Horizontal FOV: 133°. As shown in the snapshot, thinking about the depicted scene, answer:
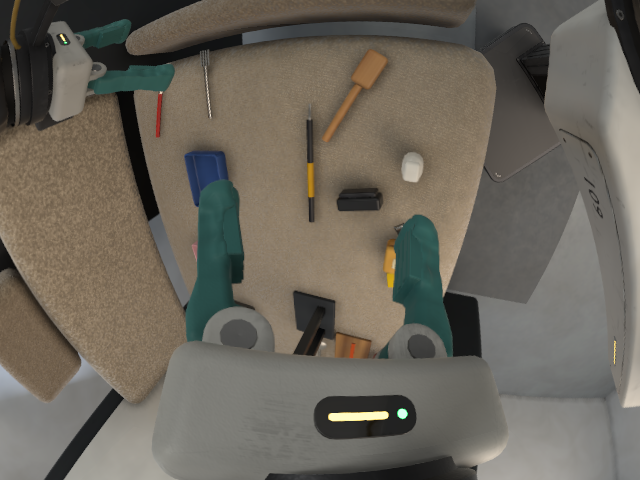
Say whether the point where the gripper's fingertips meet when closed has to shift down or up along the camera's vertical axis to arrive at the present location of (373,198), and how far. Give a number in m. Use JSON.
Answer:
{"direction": "up", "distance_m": 0.051}

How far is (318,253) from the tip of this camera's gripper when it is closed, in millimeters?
415

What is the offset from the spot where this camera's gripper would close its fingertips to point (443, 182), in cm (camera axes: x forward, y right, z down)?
(25.4, 18.3, -7.5)

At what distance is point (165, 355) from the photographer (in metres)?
0.790

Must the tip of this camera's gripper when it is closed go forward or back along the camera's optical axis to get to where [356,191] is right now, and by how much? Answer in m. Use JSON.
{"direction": "forward", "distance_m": 0.293}

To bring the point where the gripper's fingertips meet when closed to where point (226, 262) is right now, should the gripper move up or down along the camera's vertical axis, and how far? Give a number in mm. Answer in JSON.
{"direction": "down", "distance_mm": 18}

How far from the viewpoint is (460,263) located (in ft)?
4.200

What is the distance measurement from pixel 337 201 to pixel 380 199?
67mm

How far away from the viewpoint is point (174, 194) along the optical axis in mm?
598

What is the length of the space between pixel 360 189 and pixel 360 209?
0.105 feet

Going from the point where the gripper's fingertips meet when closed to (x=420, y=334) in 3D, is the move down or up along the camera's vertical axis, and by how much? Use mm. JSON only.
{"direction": "down", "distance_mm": 39}

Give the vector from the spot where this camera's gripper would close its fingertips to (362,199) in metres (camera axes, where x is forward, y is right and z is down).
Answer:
(0.286, 0.063, -0.050)

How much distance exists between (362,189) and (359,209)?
0.032 m

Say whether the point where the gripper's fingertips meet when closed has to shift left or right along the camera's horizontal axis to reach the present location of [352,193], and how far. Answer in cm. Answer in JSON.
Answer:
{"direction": "right", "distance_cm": 4.8}

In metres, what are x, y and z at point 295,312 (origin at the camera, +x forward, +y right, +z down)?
(0.646, -0.059, 0.174)

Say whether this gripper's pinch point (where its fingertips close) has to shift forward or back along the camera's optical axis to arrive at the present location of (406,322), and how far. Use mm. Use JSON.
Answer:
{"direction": "back", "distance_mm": 32}

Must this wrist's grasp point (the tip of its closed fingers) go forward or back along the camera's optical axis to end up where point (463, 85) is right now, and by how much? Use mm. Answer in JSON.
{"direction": "forward", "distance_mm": 170}

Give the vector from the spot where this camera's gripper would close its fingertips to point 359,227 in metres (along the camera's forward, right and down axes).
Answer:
(0.349, 0.067, -0.011)

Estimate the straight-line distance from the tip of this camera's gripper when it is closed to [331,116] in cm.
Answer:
31.4

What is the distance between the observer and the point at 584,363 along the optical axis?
126.6 cm
